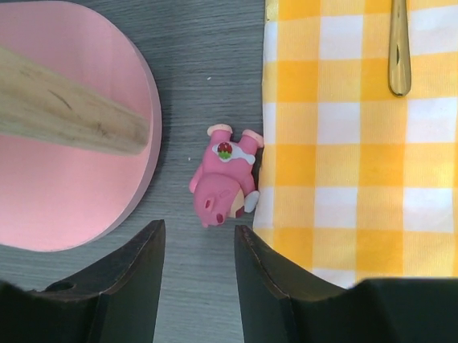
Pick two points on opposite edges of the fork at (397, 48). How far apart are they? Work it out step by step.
Real span ≈ 1.1 cm
Edges: (389, 48), (409, 48)
Span in pixels = 409 - 389 = 20 px
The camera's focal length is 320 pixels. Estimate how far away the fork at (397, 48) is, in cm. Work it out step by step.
Distance from the camera = focal length · real span / span in pixels = 320 · 1.1 / 20 = 17.6 cm
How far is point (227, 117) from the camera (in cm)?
21.6
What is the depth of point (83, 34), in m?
0.212
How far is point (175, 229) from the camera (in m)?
0.229
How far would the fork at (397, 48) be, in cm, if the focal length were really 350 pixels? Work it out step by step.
Distance from the camera = focal length · real span / span in pixels = 350 · 1.1 / 20 = 19.3 cm
